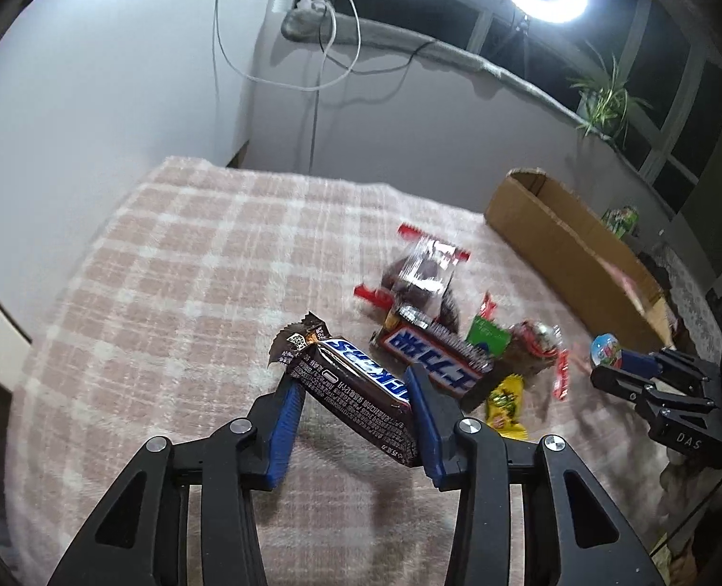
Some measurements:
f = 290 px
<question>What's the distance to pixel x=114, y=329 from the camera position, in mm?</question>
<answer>approx. 123 millimeters</answer>
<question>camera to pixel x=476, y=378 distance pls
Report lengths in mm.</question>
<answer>approx. 139 millimeters</answer>
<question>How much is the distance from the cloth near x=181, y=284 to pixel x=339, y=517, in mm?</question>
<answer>approx. 156 millimeters</answer>
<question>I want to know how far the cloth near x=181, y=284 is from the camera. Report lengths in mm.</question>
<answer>approx. 156 millimeters</answer>
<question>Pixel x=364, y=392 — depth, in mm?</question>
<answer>approx. 95 millimeters</answer>
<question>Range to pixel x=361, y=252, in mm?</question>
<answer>approx. 214 millimeters</answer>
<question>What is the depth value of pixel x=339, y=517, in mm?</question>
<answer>approx. 100 millimeters</answer>
